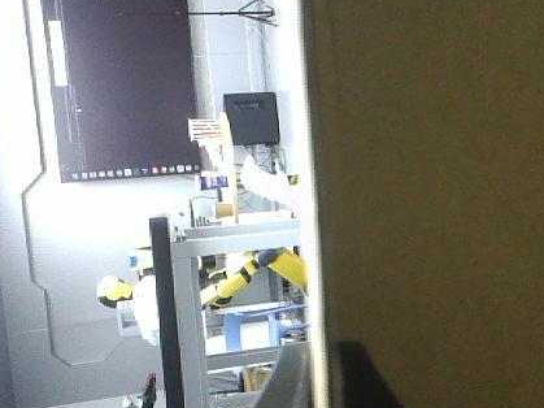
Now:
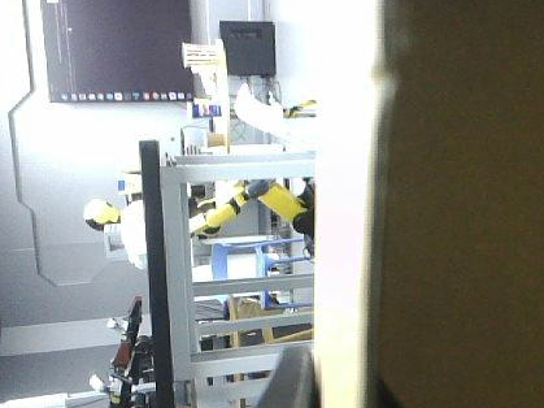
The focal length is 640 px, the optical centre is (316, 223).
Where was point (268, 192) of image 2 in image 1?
[277, 259]
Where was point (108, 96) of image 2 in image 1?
[118, 173]
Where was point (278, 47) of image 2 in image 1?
[280, 116]
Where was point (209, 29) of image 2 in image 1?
[213, 103]
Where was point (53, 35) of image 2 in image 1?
[63, 119]
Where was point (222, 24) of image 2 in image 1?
[226, 97]
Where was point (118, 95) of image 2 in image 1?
[128, 171]
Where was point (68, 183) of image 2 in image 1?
[80, 261]
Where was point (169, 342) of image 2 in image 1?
out of view
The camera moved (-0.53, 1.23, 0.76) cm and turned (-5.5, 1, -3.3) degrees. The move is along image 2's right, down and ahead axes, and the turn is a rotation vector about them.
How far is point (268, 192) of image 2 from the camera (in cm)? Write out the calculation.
In image 1: (277, 259)
Lens distortion: small
Corrected for the turn = (277, 259) rotated by (5.5, -1, 3.3) degrees = (266, 195)
Shift in y = 195 - 192 = 3 px, too small to triangulate
Depth ≈ 406.5 cm
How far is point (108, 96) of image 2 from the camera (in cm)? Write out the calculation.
In image 1: (118, 173)
Lens distortion: small
Corrected for the turn = (118, 173) rotated by (5.5, -1, 3.3) degrees = (108, 98)
Shift in y = 98 - 96 = 2 px, too small to triangulate
Depth ≈ 569.2 cm
